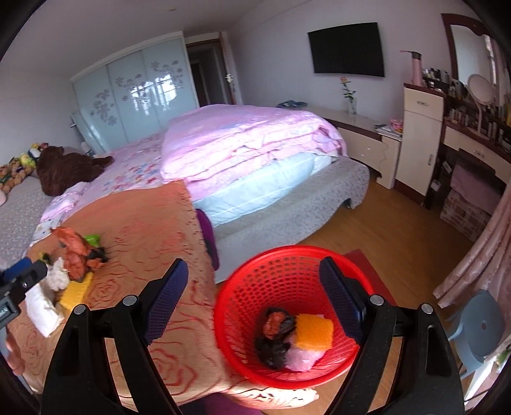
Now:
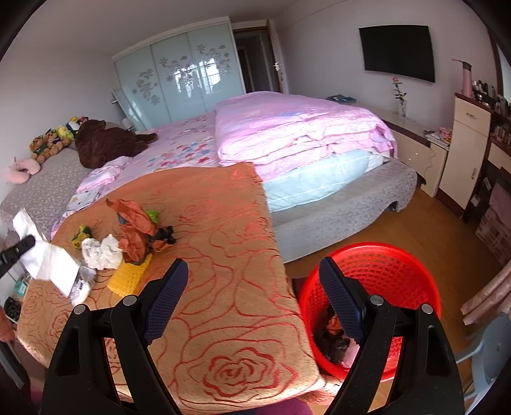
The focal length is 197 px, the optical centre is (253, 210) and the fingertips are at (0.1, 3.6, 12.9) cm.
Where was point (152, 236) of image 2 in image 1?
[87, 256]
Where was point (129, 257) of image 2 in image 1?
[72, 275]
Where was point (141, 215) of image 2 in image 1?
[75, 238]
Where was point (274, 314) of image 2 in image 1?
[178, 319]
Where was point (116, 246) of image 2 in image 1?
[63, 267]
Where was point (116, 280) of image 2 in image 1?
[66, 297]
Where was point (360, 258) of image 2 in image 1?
[283, 262]
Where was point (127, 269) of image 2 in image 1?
[73, 287]
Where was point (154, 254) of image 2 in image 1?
[94, 272]
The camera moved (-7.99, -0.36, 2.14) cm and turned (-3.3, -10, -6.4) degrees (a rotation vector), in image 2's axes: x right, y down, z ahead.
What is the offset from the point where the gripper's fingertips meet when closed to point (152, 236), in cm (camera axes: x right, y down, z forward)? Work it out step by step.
Same point in image 1: (87, 256)
Lens distortion: too large to triangulate
Estimated depth ≈ 22.1 cm
Right of the camera ≈ -12.5 cm
Down from the camera ≈ 3.2 cm
Offset = (right, down, depth) - fingertips = (-12.5, 3.2, 22.1) - (0.1, 3.6, 12.9) = (-12.6, -0.4, 9.2) cm
If I closed now, would that point be between the fingertips? no
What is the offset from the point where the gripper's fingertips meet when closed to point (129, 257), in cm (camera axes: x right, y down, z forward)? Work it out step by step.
Same point in image 1: (72, 275)
Lens distortion: too large to triangulate
Estimated depth ≈ 20.9 cm
Right of the camera ≈ -15.7 cm
Down from the camera ≈ 5.9 cm
Offset = (right, down, depth) - fingertips = (-15.7, 5.9, 20.9) - (0.1, 3.6, 12.9) = (-15.8, 2.3, 8.0) cm
If I closed now, would that point be between the fingertips? no
